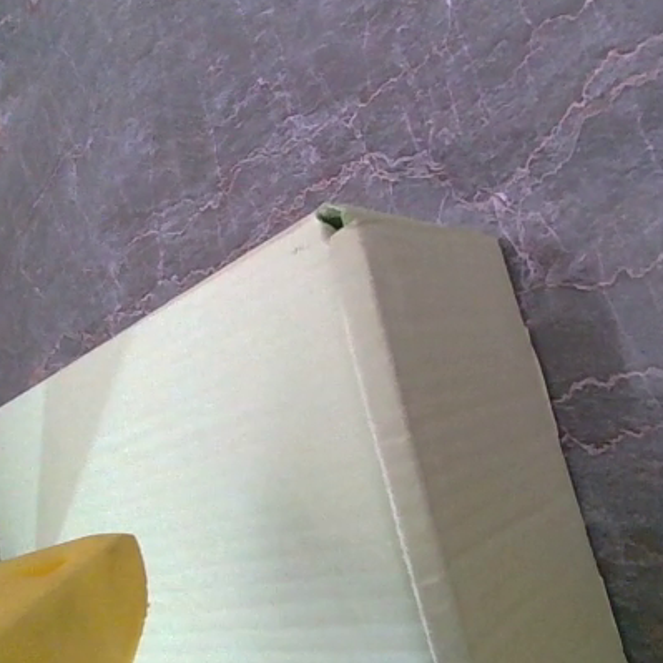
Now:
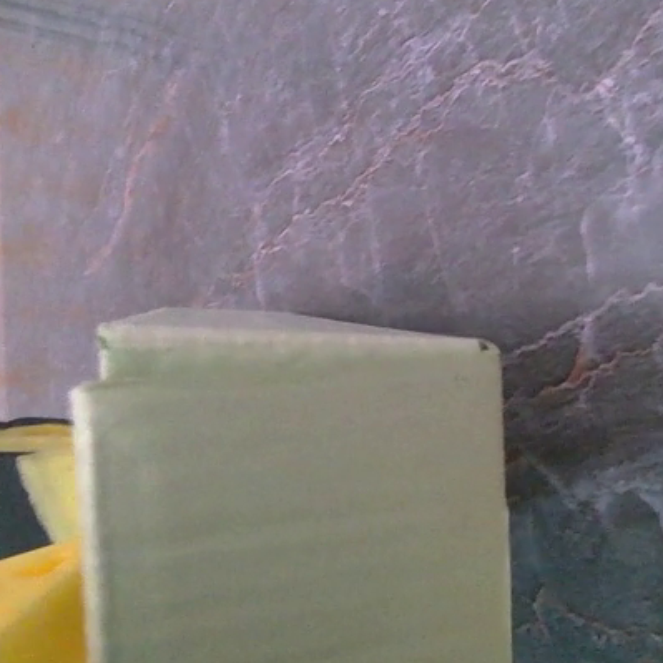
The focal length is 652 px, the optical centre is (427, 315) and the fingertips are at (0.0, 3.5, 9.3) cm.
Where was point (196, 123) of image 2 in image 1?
[36, 161]
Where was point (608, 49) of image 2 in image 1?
[502, 163]
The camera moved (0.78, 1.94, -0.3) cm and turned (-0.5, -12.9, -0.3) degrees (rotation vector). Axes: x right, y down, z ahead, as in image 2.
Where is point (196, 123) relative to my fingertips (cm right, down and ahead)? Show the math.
Same point in image 1: (36, 161)
Lens distortion: small
Corrected for the turn = (36, 161) rotated by (0.5, 12.9, 0.3) degrees = (215, 169)
Parallax in y = 169 - 123 = 46 px
Pixels from centre = 169 - 315 = -146 px
Depth = (focal length * move down - pixels from centre * move ahead) / parallax = (652 * 1.94 - (-146) * (-0.3)) / 46 = (1264.88 - 43.8) / 46 = 1221.08 / 46 = 26.5 cm
Right of the camera = (x - centre x) * depth / focal length = (196 - 427) * 26.5 / 652 = -9.4 cm
Down from the camera = (y - centre y) * depth / focal length = (123 - 315) * 26.5 / 652 = -7.8 cm
From the fingertips = (right, down, depth) - fingertips = (-9.4, -7.8, 26.5) - (0.0, 3.5, 9.3) = (-9.4, -11.3, 17.2) cm
Between the fingers? no
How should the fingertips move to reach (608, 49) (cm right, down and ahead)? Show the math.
Same point in image 1: (502, 163)
Lens distortion: small
Corrected for the turn = (502, 163) rotated by (0.5, 12.9, 0.3) degrees = (659, 149)
Parallax in y = 149 - 49 = 100 px
Pixels from centre = 149 - 315 = -166 px
Depth = (focal length * move down - pixels from centre * move ahead) / parallax = (652 * 1.94 - (-166) * (-0.3)) / 100 = (1264.88 - 49.8) / 100 = 1215.08 / 100 = 12.2 cm
Right of the camera = (x - centre x) * depth / focal length = (608 - 427) * 12.2 / 652 = 3.4 cm
Down from the camera = (y - centre y) * depth / focal length = (49 - 315) * 12.2 / 652 = -5.0 cm
From the fingertips = (right, down, depth) - fingertips = (3.4, -5.0, 12.2) - (0.0, 3.5, 9.3) = (3.4, -8.5, 2.9) cm
Between the fingers? no
